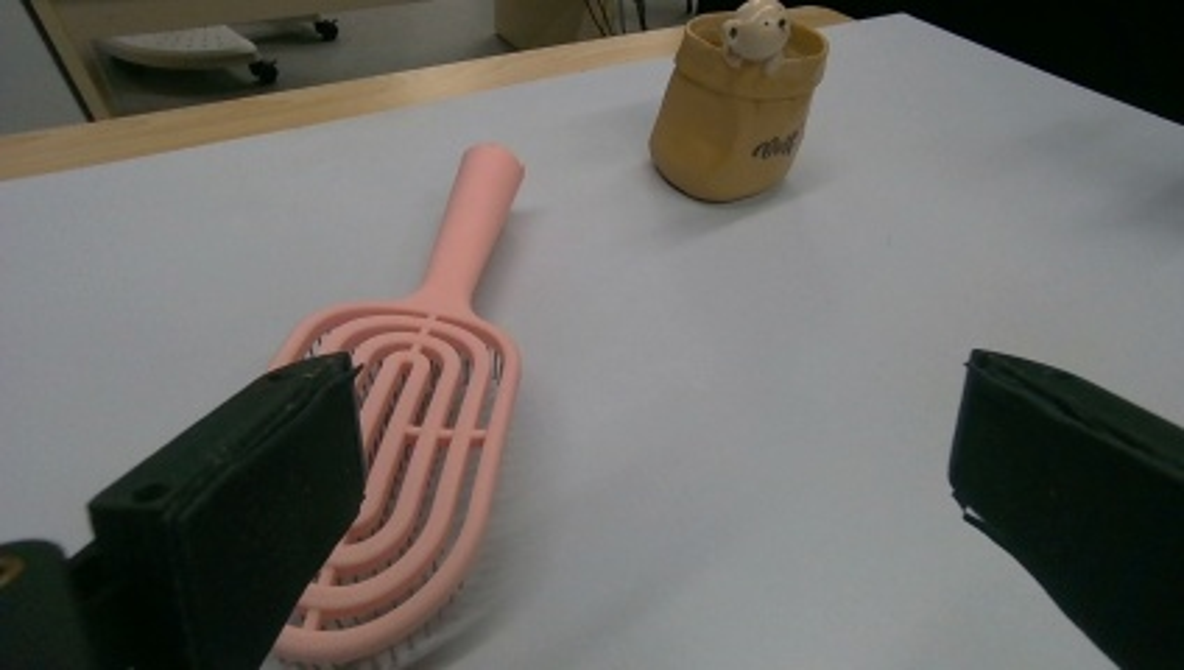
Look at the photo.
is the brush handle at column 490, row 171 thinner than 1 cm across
No
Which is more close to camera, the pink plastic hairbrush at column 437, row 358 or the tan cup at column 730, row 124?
It's the pink plastic hairbrush.
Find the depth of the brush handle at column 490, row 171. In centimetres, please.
It's roughly 27.2 cm from the lens.
